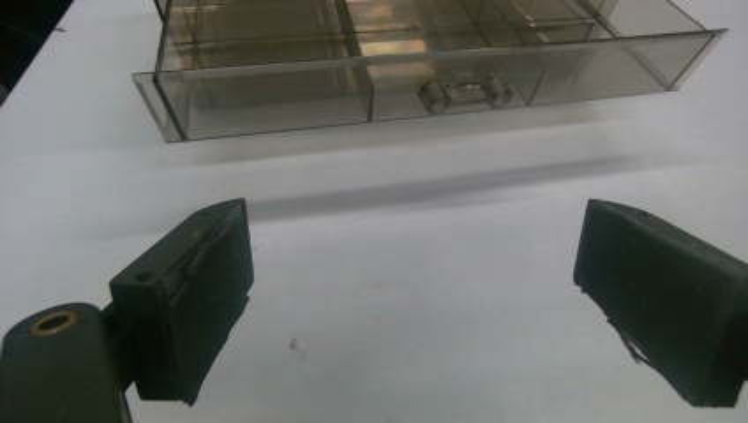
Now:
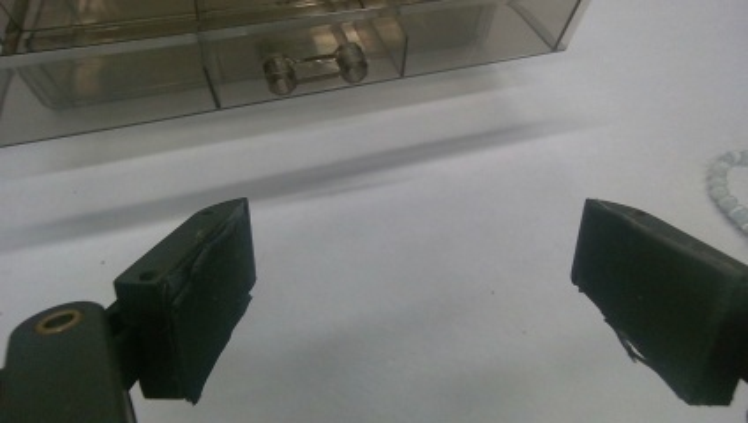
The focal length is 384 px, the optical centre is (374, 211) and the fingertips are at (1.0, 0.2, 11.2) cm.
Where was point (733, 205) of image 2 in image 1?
out of view
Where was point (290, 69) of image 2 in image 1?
[445, 93]
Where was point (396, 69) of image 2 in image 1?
[522, 98]
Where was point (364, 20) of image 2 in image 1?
[507, 55]
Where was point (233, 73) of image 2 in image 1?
[391, 93]
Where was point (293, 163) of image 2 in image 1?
[414, 174]
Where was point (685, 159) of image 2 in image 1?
out of view
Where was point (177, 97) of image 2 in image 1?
[336, 110]
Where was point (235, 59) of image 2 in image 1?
[392, 81]
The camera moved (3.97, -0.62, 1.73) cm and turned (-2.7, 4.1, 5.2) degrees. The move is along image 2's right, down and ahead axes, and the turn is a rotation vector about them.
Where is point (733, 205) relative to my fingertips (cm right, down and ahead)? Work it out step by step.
Same point in image 1: out of view, so can't triangulate
Depth ≈ 15.7 cm
Right of the camera = (x − centre x) × depth ÷ focal length = (733 − 374) × 15.7 ÷ 384 = 14.7 cm
Down from the camera = (y − centre y) × depth ÷ focal length = (205 − 211) × 15.7 ÷ 384 = -0.2 cm
From the fingertips = (right, down, depth) − fingertips = (14.7, -0.2, 15.7) − (1.0, 0.2, 11.2) = (13.7, -0.4, 4.5) cm
Would the fingertips close on that exact spot? no
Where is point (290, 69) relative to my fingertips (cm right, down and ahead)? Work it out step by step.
Same point in image 1: (445, 93)
Lens distortion: small
With the camera's turn undone = (445, 93) rotated by (2.7, -4.1, -5.2) degrees = (406, 69)
Shift in x = 406 − 290 = 116 px
Pixels from centre = 406 − 374 = 32 px
Depth = (focal length × move right − pixels from centre × move ahead) ÷ shift = (384 × 3.97 − 32 × 1.73) ÷ 116 = (1524.48 − 55.36) ÷ 116 = 1469.12 ÷ 116 = 12.7 cm
Right of the camera = (x − centre x) × depth ÷ focal length = (290 − 374) × 12.7 ÷ 384 = -2.8 cm
Down from the camera = (y − centre y) × depth ÷ focal length = (69 − 211) × 12.7 ÷ 384 = -4.7 cm
From the fingertips = (right, down, depth) − fingertips = (-2.8, -4.7, 12.7) − (1.0, 0.2, 11.2) = (-3.8, -4.9, 1.5) cm
Would the fingertips close on that exact spot? no
